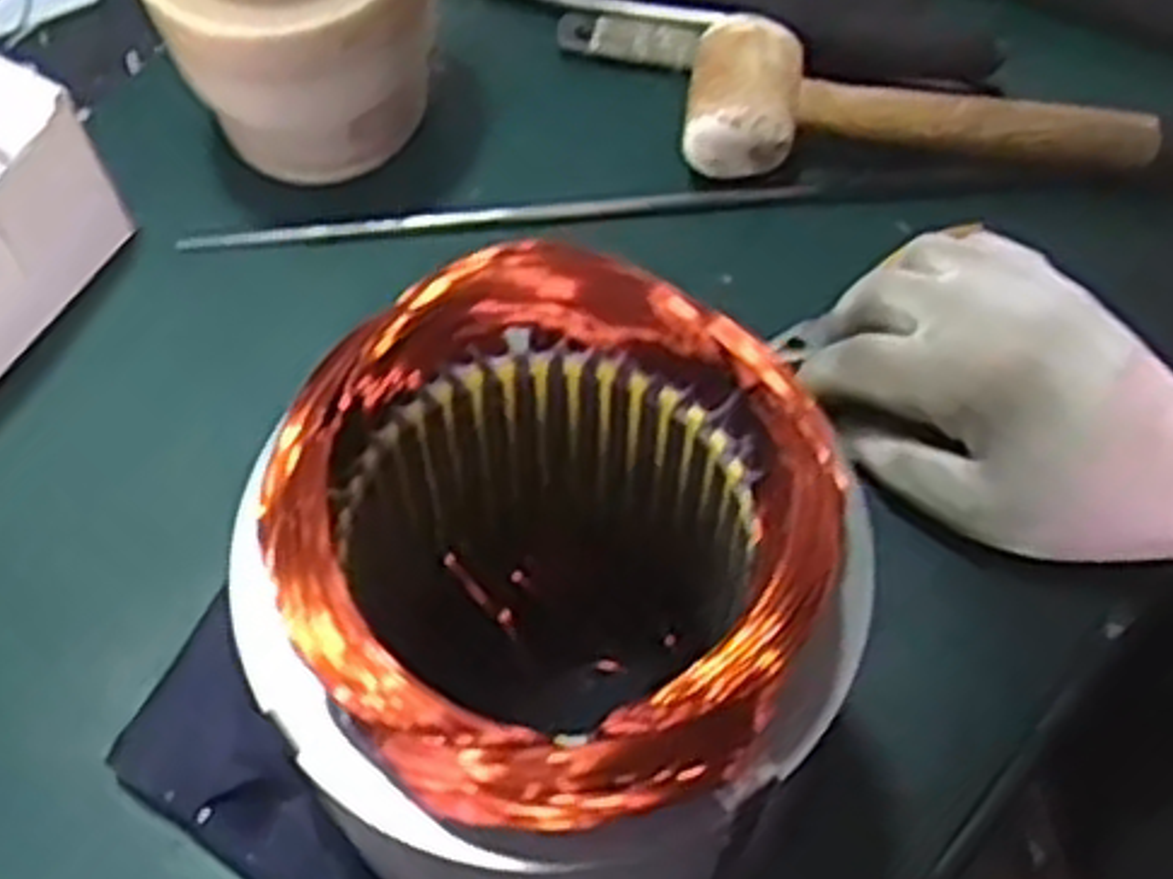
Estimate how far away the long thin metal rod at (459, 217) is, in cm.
57.3
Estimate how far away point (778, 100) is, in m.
0.544
